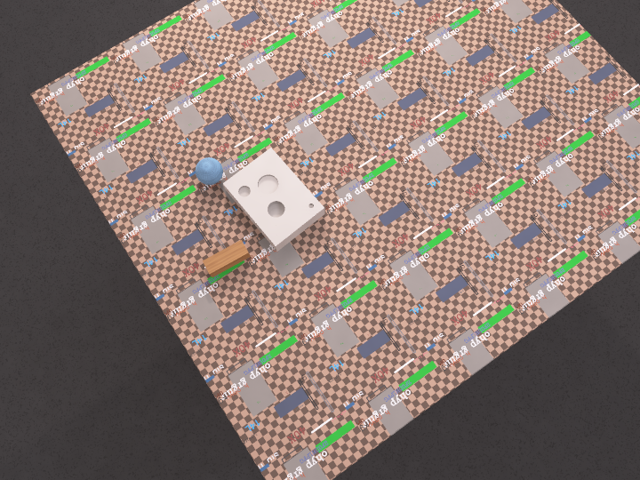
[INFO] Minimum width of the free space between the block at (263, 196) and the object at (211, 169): 0.6 inches
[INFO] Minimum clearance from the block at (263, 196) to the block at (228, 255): 1.7 inches
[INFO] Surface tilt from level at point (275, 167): 0°
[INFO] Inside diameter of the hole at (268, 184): 1.7 inches
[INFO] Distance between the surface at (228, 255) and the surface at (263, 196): 5.5 inches
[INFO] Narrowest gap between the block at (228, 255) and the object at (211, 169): 5.4 inches
